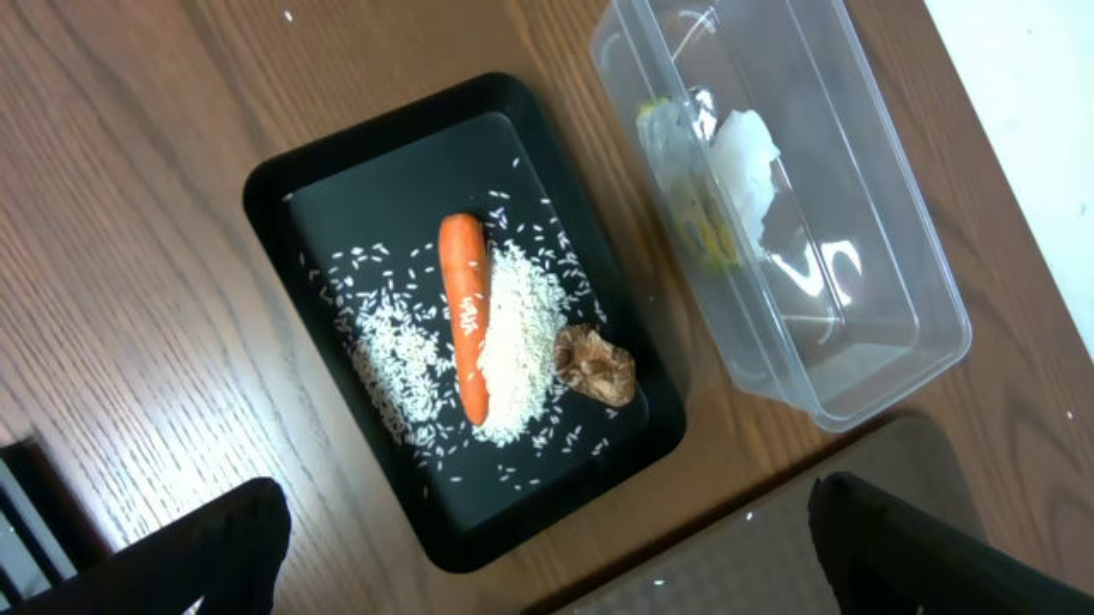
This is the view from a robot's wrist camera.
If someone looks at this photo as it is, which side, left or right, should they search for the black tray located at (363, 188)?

Left.

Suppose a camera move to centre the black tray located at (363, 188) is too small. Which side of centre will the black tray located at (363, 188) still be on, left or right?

Left.

